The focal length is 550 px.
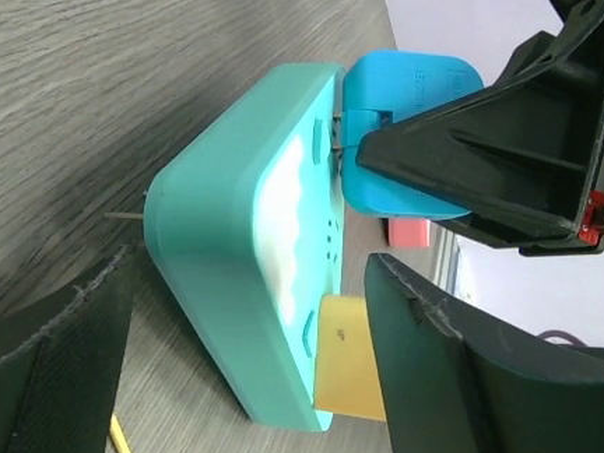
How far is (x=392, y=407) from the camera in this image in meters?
0.125

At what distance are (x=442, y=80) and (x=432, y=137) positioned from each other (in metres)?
0.028

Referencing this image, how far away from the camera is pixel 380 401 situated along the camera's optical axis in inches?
7.55

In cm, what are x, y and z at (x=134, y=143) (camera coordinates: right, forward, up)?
(-5.6, 18.0, 2.8)

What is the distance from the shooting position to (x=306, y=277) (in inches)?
6.99

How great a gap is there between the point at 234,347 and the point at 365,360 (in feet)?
0.157

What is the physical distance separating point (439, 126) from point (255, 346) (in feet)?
0.342

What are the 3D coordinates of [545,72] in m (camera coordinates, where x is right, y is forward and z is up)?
(0.090, 0.206, 0.058)

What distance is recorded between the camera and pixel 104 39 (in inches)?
6.76

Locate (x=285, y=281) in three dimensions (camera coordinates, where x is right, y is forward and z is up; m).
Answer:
(-0.005, 0.155, -0.015)

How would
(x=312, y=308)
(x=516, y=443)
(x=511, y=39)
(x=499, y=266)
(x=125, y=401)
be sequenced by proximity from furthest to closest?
(x=499, y=266) > (x=511, y=39) > (x=312, y=308) > (x=125, y=401) > (x=516, y=443)

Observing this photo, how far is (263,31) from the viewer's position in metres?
0.283

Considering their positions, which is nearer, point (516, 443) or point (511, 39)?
point (516, 443)

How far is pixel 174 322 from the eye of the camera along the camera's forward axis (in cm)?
18.9

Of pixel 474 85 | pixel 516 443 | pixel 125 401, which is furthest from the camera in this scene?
pixel 474 85

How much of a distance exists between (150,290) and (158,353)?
21mm

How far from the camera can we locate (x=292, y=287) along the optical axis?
16.2 cm

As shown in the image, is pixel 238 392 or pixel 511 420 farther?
pixel 238 392

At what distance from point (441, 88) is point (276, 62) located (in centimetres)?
11.1

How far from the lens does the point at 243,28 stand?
0.862 ft

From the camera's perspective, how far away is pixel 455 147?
204 millimetres

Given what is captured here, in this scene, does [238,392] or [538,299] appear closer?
[238,392]

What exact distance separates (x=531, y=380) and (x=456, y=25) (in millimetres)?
604
